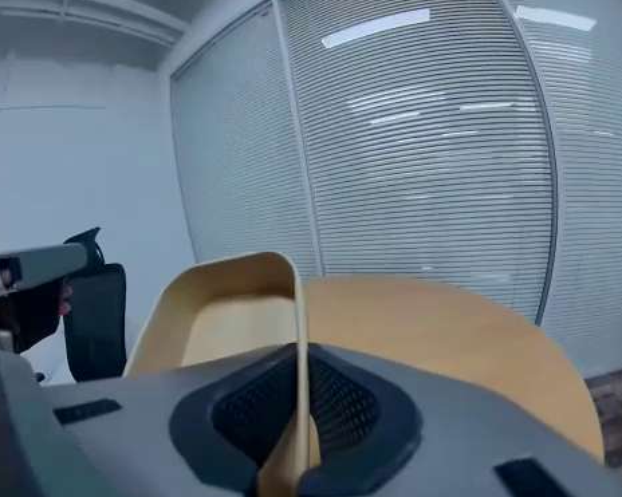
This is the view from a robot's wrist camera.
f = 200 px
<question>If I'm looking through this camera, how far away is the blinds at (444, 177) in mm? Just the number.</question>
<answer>689</answer>
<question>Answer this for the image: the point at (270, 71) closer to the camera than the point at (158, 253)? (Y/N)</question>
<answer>Y</answer>
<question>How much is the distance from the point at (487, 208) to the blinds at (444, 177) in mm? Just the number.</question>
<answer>213</answer>
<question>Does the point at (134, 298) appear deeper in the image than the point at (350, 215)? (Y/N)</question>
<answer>Y</answer>
